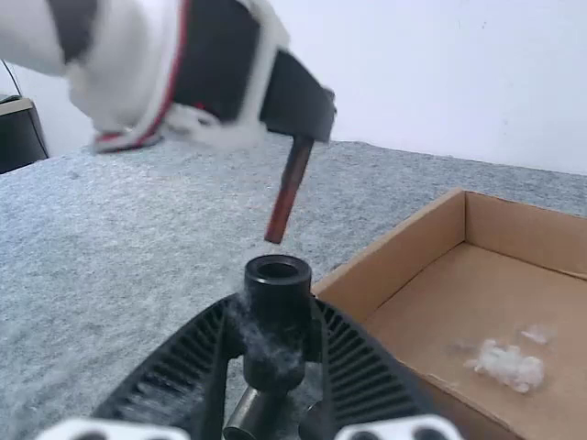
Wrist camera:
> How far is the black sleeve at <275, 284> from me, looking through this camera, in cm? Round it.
About 10 cm from the camera.
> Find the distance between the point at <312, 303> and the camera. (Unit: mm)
I'd estimate 116 mm.
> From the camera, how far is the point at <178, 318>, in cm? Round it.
Roughly 25 cm from the viewpoint.
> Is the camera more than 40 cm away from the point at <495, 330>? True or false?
false
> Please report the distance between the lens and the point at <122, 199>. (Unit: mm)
The depth is 399 mm.
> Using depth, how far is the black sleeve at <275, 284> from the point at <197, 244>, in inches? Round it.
roughly 9 in
